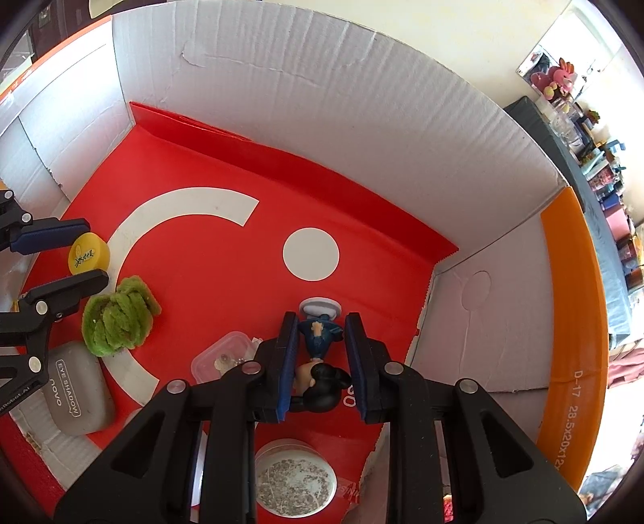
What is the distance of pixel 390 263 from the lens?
147 mm

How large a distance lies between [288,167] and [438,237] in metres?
0.094

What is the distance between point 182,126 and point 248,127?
5.3 cm

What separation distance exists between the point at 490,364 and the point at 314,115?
14.7 cm

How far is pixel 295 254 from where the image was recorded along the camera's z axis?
0.450 ft

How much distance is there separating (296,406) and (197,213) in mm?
115

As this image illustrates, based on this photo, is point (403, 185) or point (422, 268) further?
point (422, 268)

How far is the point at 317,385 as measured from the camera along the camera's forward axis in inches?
3.39

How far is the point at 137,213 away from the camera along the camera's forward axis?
4.78 inches

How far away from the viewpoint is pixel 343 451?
0.102 metres

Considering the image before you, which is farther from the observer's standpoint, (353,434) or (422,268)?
(422,268)

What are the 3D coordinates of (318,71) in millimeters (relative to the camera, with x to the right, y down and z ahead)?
(-1, -79, 84)

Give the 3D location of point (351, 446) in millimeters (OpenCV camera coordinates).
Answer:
(17, 102, 104)

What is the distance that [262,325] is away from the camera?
0.120m

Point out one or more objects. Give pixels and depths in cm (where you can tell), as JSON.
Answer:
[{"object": "small figurine", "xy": [320, 337], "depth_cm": 10.4}, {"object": "round lidded dish", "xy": [296, 478]}, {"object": "grey eye-shadow case", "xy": [76, 389]}, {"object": "cap", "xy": [87, 253]}]

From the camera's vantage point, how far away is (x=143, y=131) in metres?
0.137

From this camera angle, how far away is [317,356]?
0.330 ft
